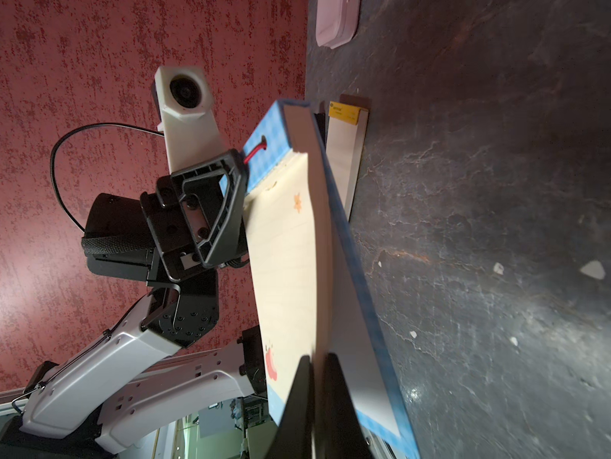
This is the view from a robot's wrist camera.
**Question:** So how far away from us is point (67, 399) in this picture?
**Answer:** From where the picture was taken, point (67, 399) is about 28.8 centimeters away.

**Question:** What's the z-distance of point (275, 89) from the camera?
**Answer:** The distance from the camera to point (275, 89) is 57.9 centimeters.

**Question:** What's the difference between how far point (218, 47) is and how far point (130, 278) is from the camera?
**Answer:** Along the viewing axis, point (218, 47) lies beyond point (130, 278) by 26.1 centimeters.

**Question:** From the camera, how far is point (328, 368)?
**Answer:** From the lens, point (328, 368) is about 8.5 centimeters away.

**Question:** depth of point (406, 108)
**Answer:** The depth of point (406, 108) is 24.4 centimeters.

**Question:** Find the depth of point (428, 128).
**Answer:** The estimated depth of point (428, 128) from the camera is 22.1 centimeters.

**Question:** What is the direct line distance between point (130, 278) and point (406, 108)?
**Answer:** From point (130, 278) to point (406, 108) it is 31.3 centimeters.

